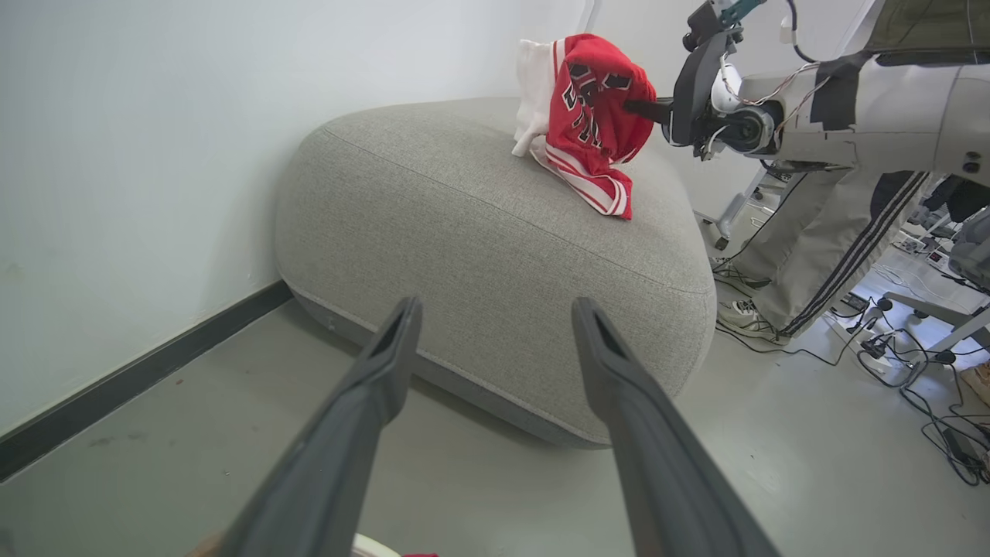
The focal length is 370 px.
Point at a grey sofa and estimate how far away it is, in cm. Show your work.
Position in the image: (480, 225)
Opposite edges: (298, 147), (707, 352)
Size in the image = sqrt((707 - 298)^2 + (352 - 147)^2) = 457 px
True size: about 54.7 cm
Distance from the camera = focal length * true size / size in the image = 370 * 54.7 / 457 = 44.3 cm
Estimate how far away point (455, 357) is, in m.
0.476
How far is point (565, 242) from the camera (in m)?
0.405
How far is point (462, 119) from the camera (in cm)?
54.7
